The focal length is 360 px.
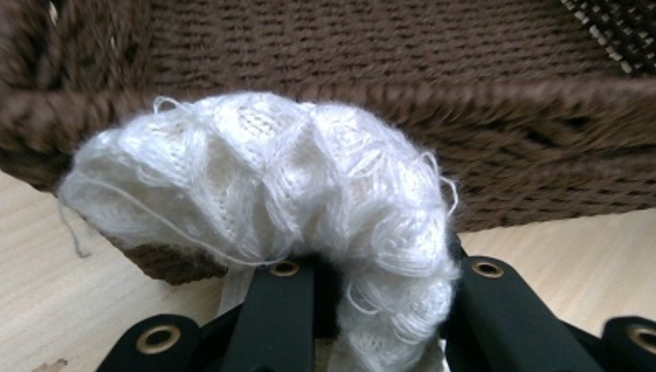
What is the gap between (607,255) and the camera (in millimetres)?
212

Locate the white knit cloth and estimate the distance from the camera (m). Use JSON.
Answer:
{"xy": [270, 195], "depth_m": 0.065}

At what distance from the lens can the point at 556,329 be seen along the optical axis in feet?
0.184

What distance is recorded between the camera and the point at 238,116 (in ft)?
0.202

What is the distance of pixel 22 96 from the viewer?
0.072 m

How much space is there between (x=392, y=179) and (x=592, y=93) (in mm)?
69

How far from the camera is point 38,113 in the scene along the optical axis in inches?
2.80

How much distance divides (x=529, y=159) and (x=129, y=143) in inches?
4.78

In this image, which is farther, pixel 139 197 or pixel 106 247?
pixel 106 247

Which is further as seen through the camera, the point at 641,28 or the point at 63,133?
the point at 641,28

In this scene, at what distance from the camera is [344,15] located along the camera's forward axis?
0.283 meters

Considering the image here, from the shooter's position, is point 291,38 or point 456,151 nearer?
point 456,151

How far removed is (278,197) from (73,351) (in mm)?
145

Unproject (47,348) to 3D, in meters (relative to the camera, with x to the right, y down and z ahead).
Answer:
(-0.116, 0.067, 0.148)

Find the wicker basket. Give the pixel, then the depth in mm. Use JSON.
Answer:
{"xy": [478, 88], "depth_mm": 87}

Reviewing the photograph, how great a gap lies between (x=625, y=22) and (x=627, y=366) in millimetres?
366

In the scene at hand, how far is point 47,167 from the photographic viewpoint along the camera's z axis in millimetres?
69

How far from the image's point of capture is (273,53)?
250mm

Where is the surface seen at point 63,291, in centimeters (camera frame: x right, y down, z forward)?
(-11.8, 4.7, 16.0)
